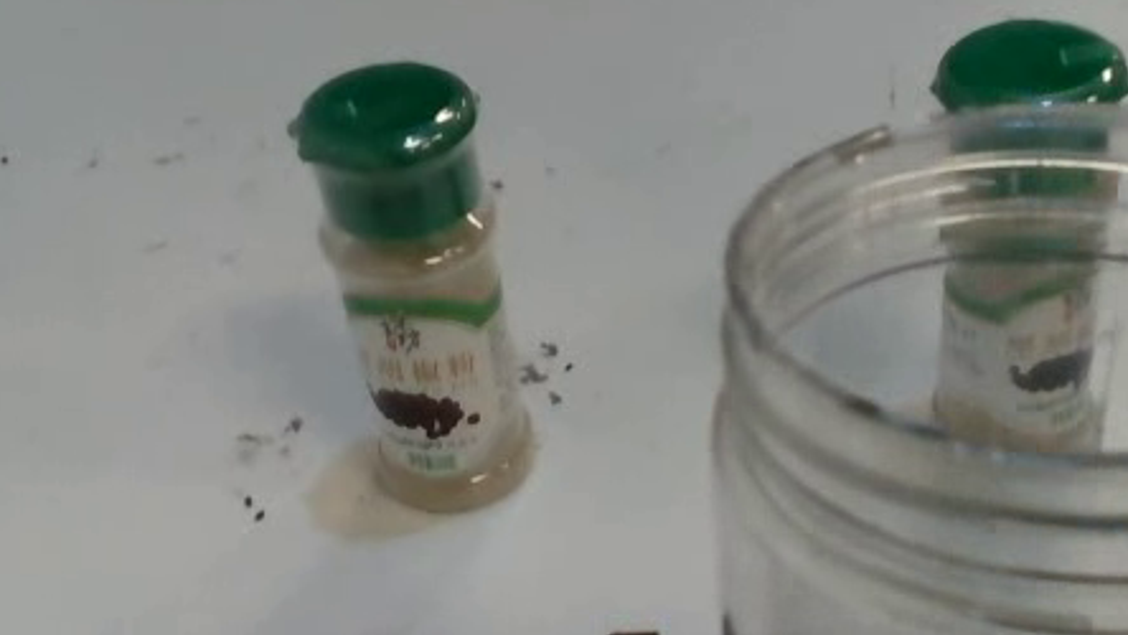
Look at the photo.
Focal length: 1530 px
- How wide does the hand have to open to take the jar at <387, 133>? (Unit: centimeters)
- 3.4 centimeters
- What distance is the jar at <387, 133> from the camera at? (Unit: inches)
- 12.1 inches
